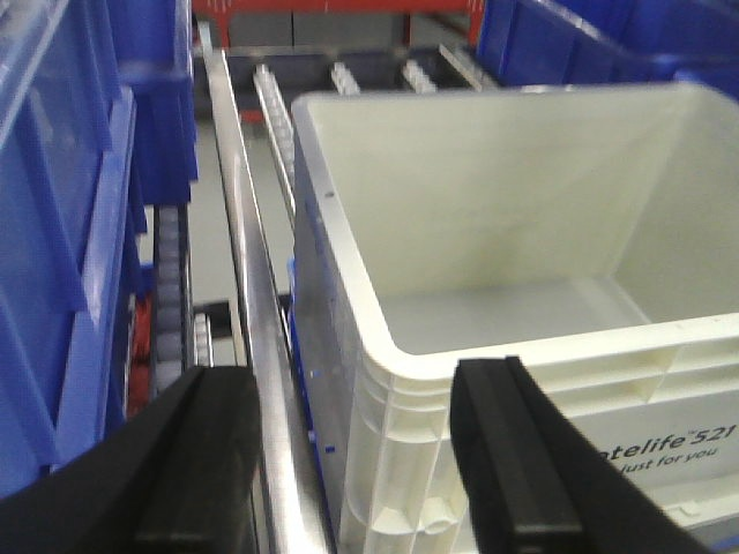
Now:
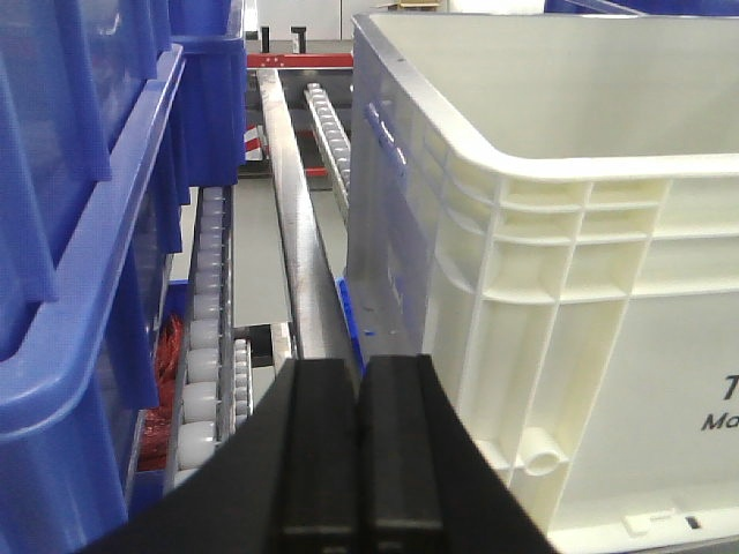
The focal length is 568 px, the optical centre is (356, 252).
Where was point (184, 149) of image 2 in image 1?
[138, 177]
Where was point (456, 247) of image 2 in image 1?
[368, 396]
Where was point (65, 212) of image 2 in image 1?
[55, 362]
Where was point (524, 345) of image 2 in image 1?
[420, 457]
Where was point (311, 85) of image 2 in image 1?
[259, 67]
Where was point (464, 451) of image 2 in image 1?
on the gripper
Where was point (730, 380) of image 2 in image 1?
hidden
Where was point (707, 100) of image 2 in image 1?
[607, 155]
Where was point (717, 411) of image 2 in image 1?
hidden
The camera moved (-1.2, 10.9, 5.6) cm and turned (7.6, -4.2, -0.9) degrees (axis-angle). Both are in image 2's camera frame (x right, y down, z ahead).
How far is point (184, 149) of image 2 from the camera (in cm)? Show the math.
Same point in image 1: (138, 177)
Lens distortion: small
With the camera's turn undone = (138, 177) rotated by (-7.6, 4.2, 0.9) degrees = (187, 251)
Disparity in y = 251 - 149 = 102 px
Pixels from centre = 251 - 252 = -1 px
Depth = (focal length * move down - pixels from centre * move ahead) / disparity = (568 * 10.9 - (-1) * 5.6) / 102 = (6191.2 - (-5.6)) / 102 = 6196.8 / 102 = 60.8 cm
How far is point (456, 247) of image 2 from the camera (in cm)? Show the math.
Same point in image 1: (368, 396)
Lens distortion: small
With the camera's turn undone = (368, 396) rotated by (-7.6, 4.2, 0.9) degrees = (408, 481)
Disparity in y = 481 - 247 = 234 px
Pixels from centre = 481 - 252 = 229 px
Depth = (focal length * move down - pixels from centre * move ahead) / disparity = (568 * 10.9 - 229 * 5.6) / 234 = (6191.2 - 1282.4) / 234 = 4908.8 / 234 = 21.0 cm
